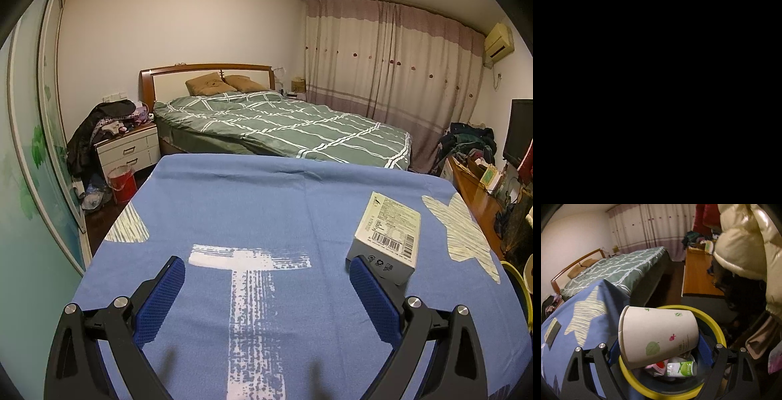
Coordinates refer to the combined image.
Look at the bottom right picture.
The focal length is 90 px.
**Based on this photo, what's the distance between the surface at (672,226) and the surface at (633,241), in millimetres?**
I'd say 1355 millimetres.

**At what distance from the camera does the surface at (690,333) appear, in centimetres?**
The camera is 9.4 centimetres from the surface at (690,333).

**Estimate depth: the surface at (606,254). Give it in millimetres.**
Around 2514 millimetres.

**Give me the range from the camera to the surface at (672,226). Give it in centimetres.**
Approximately 192.3 centimetres.

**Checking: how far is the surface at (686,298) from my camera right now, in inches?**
The depth is 20.1 inches.

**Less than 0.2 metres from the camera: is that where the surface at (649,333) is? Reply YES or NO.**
YES

